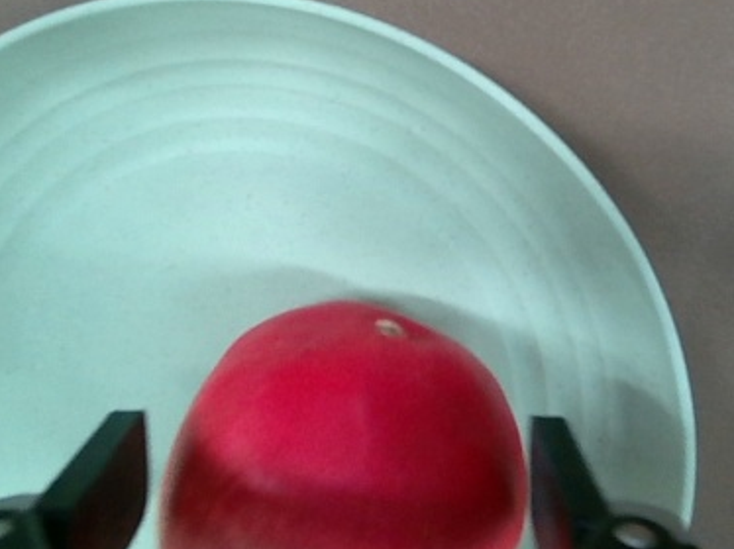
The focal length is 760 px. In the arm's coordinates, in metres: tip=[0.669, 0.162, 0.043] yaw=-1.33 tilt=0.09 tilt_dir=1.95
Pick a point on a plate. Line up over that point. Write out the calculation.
Plate: at (156, 171)
Going straight down, the gripper lands at: (343, 441)
Gap right in the image ≈ -0.055 m
Gap up in the image ≈ 0.054 m
Image right, in the arm's axes = (cos(yaw), sin(yaw)) = (cos(-1.33), sin(-1.33)) = (0.238, -0.971)
Image up, in the arm's axes = (-sin(yaw), cos(yaw)) = (0.971, 0.238)
Move = gap right × image right + gap up × image up = -0.055 × (0.238, -0.971) + 0.054 × (0.971, 0.238) = (0.039, 0.066) m
Goal = tip + move = (0.669, 0.162) + (0.039, 0.066) = (0.708, 0.228) m
Distance to move = √(0.039² + 0.066²) = 0.077 m
Lined up already (within 0.02 m)? 0.077 ≥ 0.02, so no
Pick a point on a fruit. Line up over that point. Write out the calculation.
Fruit: at (346, 487)
Going straight down, the gripper lands at: (343, 441)
Gap right in the image ≈ 0.006 m
Gap up in the image ≈ 0.010 m, after correcting for the viewing angle (in raw pixels, the point is below the landing spot)
Image right, in the arm's axes = (cos(yaw), sin(yaw)) = (cos(-1.33), sin(-1.33)) = (0.238, -0.971)
Image up, in the arm's axes = (-sin(yaw), cos(yaw)) = (0.971, 0.238)
Move = gap right × image right + gap up × image up = 0.006 × (0.238, -0.971) + 0.010 × (0.971, 0.238) = (0.011, -0.003) m
Goal = tip + move = (0.669, 0.162) + (0.011, -0.003) = (0.680, 0.159) m
Distance to move = √(0.011² + (-0.003)²) = 0.011 m
Lined up already (within 0.02 m)? 0.011 < 0.02, so yes
